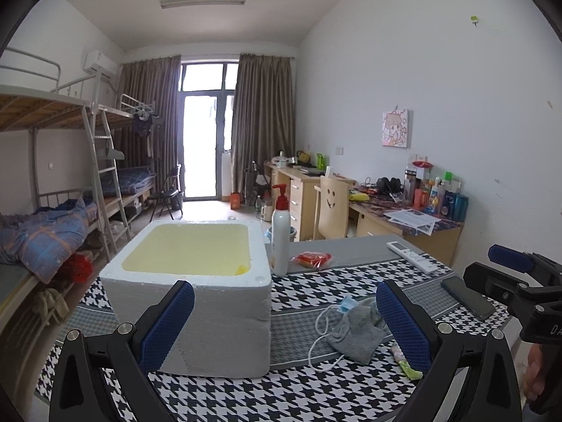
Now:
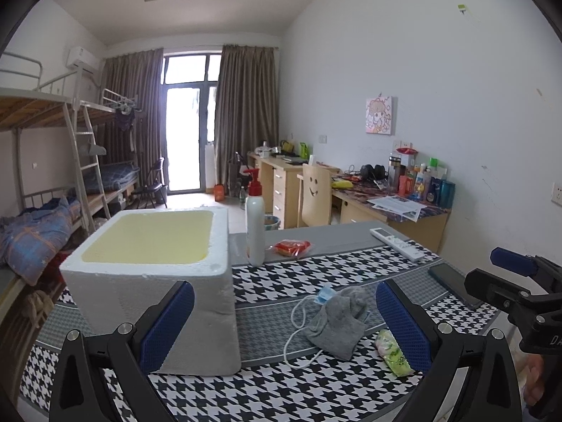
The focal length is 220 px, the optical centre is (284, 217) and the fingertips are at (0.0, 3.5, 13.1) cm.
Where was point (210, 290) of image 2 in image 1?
[254, 299]
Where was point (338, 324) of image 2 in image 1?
[359, 331]
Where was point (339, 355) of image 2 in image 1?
[359, 360]
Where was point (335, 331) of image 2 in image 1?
[356, 337]
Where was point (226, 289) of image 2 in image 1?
[268, 298]
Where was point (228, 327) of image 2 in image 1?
[265, 332]
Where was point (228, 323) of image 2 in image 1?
[265, 329]
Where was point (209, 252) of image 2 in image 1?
[251, 265]
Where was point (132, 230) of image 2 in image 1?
[168, 241]
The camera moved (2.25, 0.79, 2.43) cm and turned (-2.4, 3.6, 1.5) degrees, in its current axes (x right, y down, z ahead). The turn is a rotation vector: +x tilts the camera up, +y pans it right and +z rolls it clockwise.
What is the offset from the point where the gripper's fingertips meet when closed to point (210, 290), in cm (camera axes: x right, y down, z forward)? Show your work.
In image 1: (254, 299)
Lens distortion: too large to triangulate
Depth by eye ≈ 15.6 cm
Right of the camera ≈ -5.7 cm
Down from the camera ≈ 5.6 cm
Offset = (right, down, depth) − fingertips = (-5.7, 5.6, 15.6) − (0.0, 3.5, 13.1) = (-5.7, 2.1, 2.5) cm
Between the fingers? no
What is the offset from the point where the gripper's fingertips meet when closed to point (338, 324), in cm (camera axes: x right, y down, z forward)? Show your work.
In image 1: (359, 331)
Lens distortion: too large to triangulate
Depth by eye ≈ 24.6 cm
Right of the camera ≈ 6.7 cm
Down from the camera ≈ 13.3 cm
Offset = (right, down, depth) − fingertips = (6.7, 13.3, 24.6) − (0.0, 3.5, 13.1) = (6.7, 9.8, 11.5) cm
Between the fingers? no
